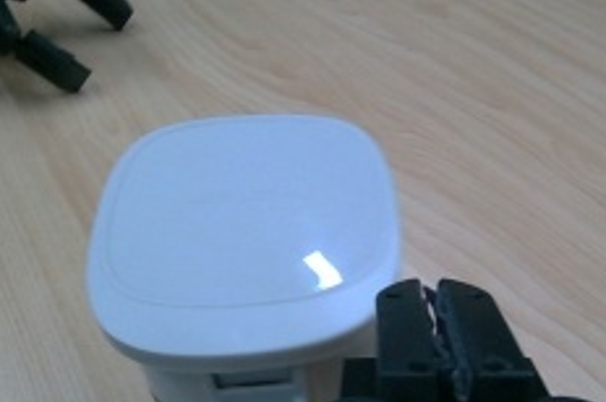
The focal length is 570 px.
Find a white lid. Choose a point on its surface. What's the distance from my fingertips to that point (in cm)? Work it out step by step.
Where the fingertips would meet: pixel (425, 319), depth: about 11.2 cm
White lid: pixel (244, 241), depth: about 14.5 cm
Forward = object depth - fingertip depth = 14.5 - 11.2 = 3.3 cm
Right of the fingertips: about -4.4 cm
Down from the fingertips: about -1.8 cm
Total distance = sqrt(forward^2 + right^2 + down^2) = sqrt(3.3^2 + (-4.4)^2 + (-1.8)^2) = 5.8 cm
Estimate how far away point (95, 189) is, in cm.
32.4
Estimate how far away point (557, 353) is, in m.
0.260
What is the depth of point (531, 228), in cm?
31.6
